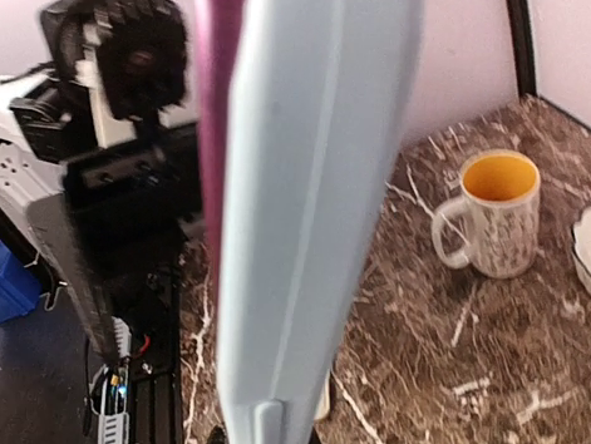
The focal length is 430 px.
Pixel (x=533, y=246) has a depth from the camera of 437 mm.
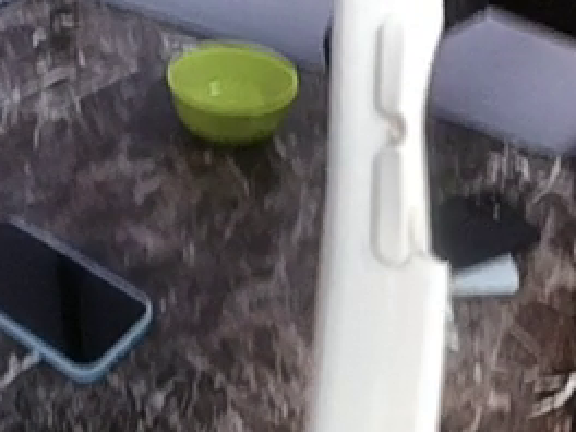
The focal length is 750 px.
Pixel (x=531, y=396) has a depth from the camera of 476 mm.
